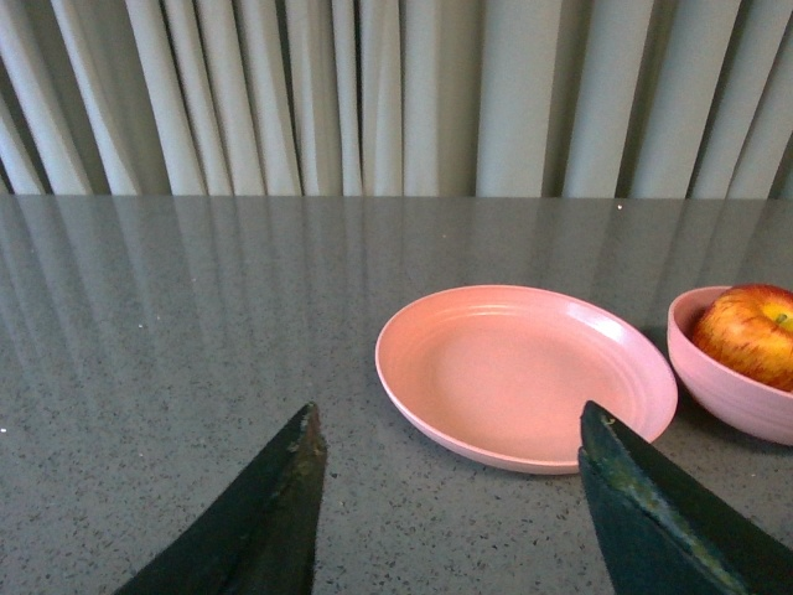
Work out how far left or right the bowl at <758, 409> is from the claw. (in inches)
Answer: Right: 7.3 in.
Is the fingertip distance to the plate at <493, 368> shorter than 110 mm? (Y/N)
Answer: N.
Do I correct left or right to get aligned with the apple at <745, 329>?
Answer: Right.
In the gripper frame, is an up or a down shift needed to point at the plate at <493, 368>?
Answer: Down.
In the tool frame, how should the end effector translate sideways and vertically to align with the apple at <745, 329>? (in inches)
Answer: Right: 8.1 in; down: 3.7 in.
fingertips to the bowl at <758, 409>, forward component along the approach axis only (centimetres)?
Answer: 12.2 cm.
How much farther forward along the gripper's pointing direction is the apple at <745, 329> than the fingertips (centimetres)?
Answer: 17.6 cm.
